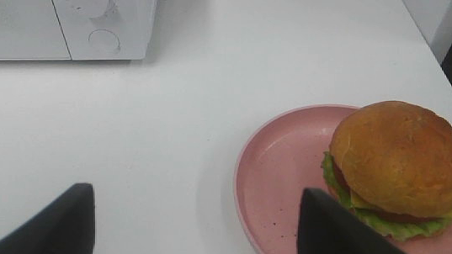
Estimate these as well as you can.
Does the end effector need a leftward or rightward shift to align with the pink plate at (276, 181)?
right
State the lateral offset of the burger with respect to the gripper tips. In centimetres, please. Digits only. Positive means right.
+15.1
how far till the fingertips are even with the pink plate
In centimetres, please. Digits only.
25.0
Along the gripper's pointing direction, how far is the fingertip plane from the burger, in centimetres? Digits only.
17.5
